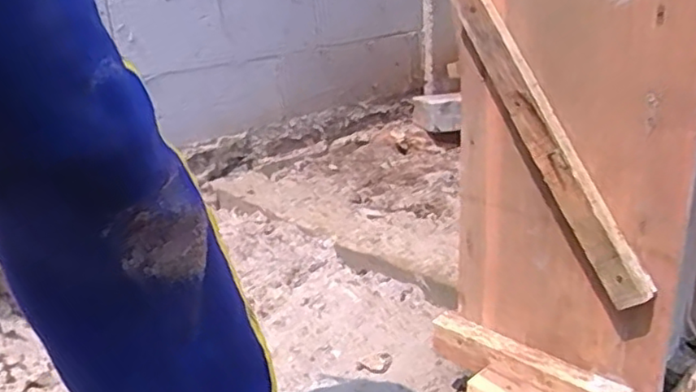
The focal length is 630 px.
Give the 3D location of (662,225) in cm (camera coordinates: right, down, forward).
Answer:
(33.3, 3.1, 65.1)

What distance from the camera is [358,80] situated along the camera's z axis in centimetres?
209.8

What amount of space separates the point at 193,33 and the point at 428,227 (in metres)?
0.825

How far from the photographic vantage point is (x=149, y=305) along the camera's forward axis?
391 millimetres

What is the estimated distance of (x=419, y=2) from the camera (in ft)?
7.077

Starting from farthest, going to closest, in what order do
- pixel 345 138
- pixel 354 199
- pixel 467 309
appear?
pixel 345 138 > pixel 354 199 > pixel 467 309

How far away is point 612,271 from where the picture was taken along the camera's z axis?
680mm

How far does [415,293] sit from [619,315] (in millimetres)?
557

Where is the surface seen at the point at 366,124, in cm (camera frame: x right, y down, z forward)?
(6.3, -24.0, 213.9)

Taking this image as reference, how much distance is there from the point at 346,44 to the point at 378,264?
37.73 inches

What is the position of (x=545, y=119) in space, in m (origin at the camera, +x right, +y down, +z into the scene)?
(0.220, -0.084, 0.693)

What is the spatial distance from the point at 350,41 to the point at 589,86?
1.462m

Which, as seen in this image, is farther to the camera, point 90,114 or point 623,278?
point 623,278

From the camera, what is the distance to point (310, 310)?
4.074 feet

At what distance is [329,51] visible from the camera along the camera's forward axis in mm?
2029

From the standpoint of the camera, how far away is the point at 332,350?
3.717 ft

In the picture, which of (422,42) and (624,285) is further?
(422,42)

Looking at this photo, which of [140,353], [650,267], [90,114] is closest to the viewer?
[90,114]

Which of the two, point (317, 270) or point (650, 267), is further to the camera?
point (317, 270)

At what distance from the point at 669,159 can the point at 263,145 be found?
1435mm

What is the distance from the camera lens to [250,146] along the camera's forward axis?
1919 mm

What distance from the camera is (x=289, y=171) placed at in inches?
77.47

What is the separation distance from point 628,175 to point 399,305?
626 mm
